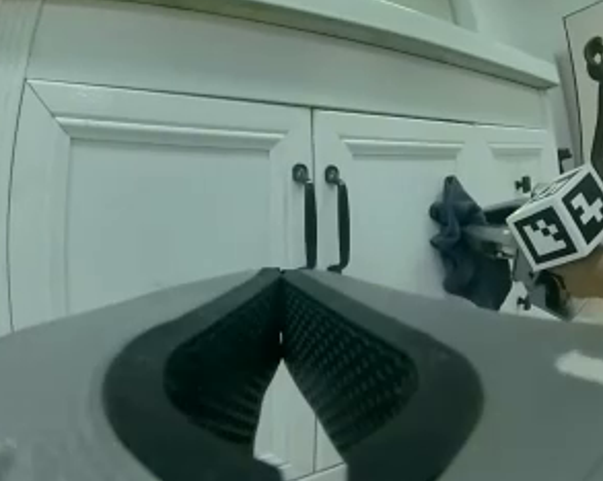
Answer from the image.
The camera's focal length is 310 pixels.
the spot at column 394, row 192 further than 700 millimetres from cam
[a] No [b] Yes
[a] No
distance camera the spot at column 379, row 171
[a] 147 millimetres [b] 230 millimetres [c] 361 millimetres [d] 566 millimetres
[c] 361 millimetres
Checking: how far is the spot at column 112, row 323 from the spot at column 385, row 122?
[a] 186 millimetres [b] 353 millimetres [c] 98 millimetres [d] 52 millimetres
[b] 353 millimetres
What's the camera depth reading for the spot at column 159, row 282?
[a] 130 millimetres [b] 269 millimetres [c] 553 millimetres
[b] 269 millimetres
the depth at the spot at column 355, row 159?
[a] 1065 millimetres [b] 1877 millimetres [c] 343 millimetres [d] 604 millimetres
[c] 343 millimetres
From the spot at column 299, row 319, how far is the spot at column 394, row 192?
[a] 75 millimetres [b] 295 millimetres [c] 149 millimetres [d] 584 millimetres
[b] 295 millimetres
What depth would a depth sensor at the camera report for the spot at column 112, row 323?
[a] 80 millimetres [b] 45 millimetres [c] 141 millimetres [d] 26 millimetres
[a] 80 millimetres
